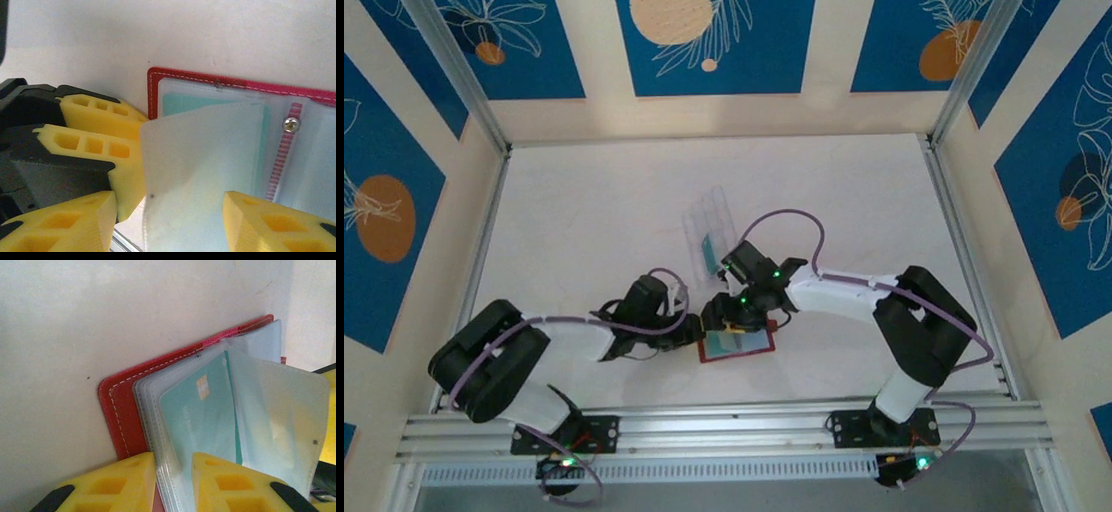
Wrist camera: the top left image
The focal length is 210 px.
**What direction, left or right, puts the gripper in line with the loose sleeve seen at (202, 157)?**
right

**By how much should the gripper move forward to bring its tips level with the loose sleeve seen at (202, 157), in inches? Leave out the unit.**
0.5

